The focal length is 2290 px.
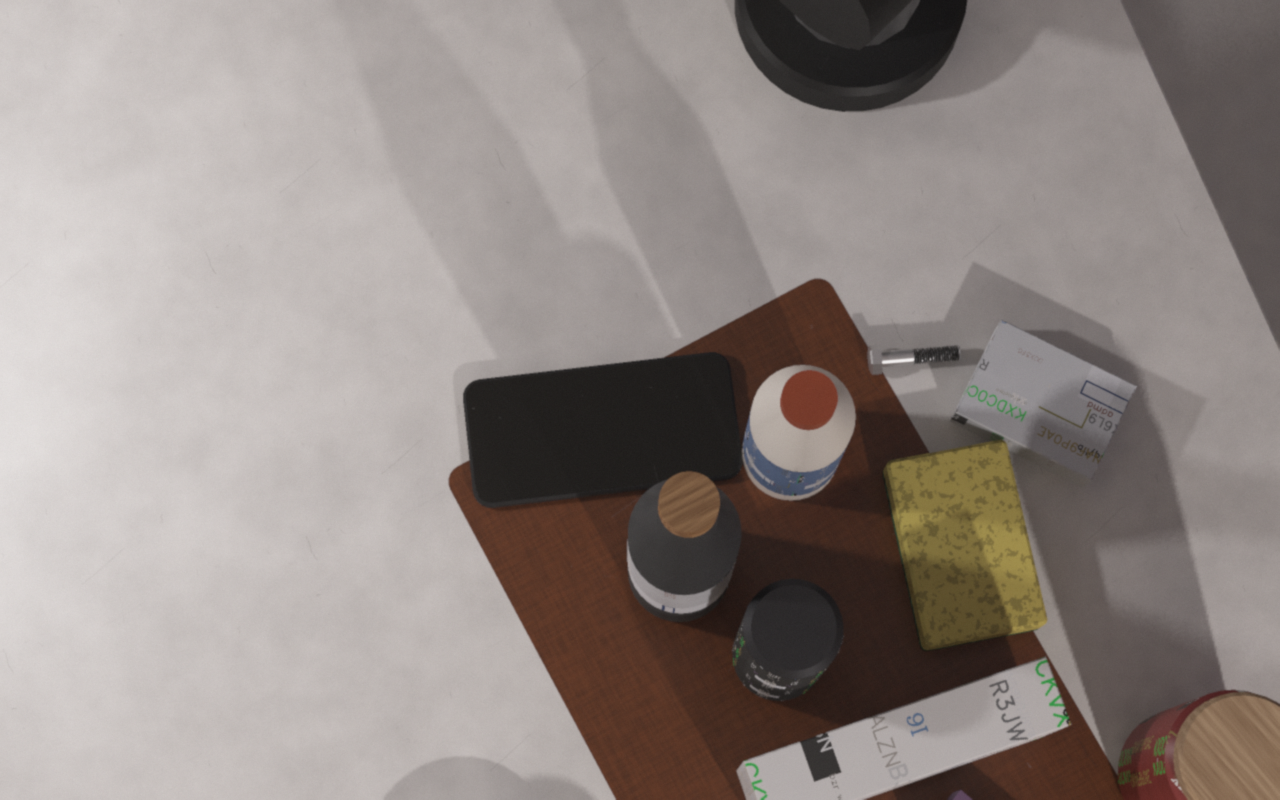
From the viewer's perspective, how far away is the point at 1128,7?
240.8 centimetres

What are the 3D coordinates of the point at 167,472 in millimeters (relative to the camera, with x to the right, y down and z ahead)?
(-279, 43, 1353)

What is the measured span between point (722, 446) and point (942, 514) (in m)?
0.135

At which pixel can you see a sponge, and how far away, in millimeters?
(964, 545), 1318 millimeters

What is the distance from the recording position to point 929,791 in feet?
4.311

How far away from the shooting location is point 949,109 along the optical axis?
1.405 meters

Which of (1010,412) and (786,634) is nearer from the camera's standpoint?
(786,634)

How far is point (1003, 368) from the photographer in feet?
4.406

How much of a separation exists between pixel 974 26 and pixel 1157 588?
0.363m

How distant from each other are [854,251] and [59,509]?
49.7 centimetres

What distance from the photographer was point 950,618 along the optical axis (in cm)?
130.9

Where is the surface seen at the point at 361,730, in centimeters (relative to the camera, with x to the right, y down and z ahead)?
(-16.1, 19.1, 132.0)

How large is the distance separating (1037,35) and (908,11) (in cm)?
10.8

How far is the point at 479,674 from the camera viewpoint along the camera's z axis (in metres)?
1.328

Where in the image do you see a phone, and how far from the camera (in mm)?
(600, 429), 1351 mm

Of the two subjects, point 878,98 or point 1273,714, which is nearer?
point 1273,714

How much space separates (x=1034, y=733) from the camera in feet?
4.051

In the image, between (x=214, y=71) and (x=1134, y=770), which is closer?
(x=1134, y=770)

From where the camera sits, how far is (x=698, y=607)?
50.52 inches
